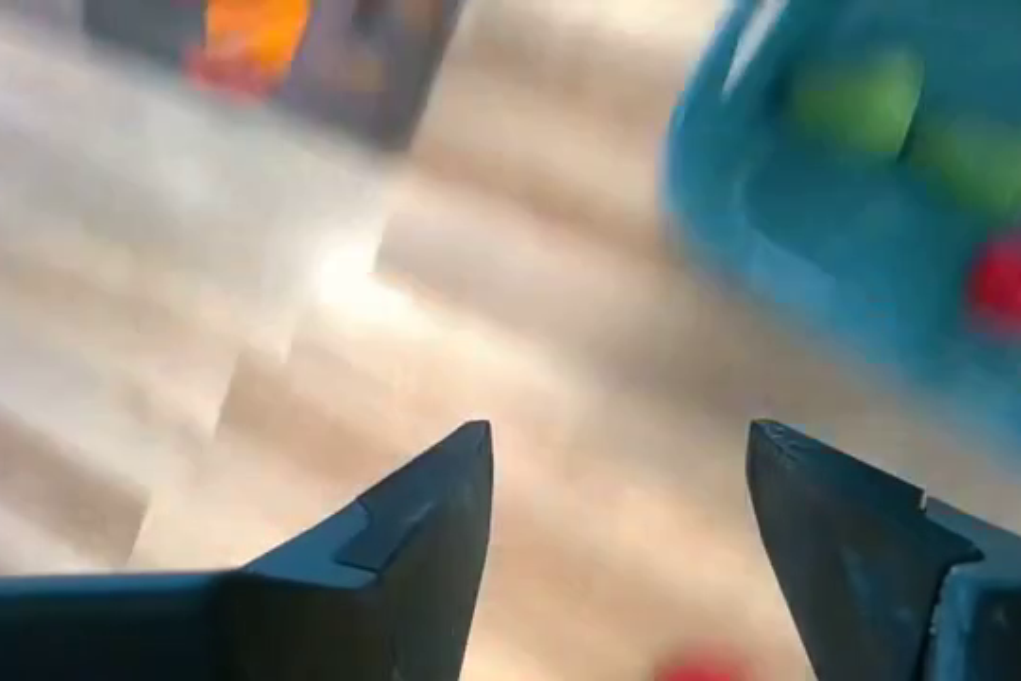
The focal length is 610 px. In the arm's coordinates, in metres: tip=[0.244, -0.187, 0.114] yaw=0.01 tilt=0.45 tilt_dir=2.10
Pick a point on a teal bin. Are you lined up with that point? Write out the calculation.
Teal bin: at (942, 227)
Where the gripper would land: (679, 398)
Error right in the picture ≈ 0.088 m
Error up in the picture ≈ 0.060 m
Picture right, in the arm's axes = (cos(yaw), sin(yaw)) = (cos(0.01), sin(0.01)) = (1.000, 0.010)
Picture up, in the arm's axes = (-sin(yaw), cos(yaw)) = (-0.010, 1.000)
Move = error right × picture right + error up × picture up = 0.088 × (1.000, 0.010) + 0.060 × (-0.010, 1.000) = (0.087, 0.061) m
Goal = tip + move = (0.244, -0.187) + (0.087, 0.061) = (0.331, -0.126) m
Distance to move = √(0.087² + 0.061²) = 0.106 m
Lined up (within 0.02 m)? 0.106 ≥ 0.02, so no
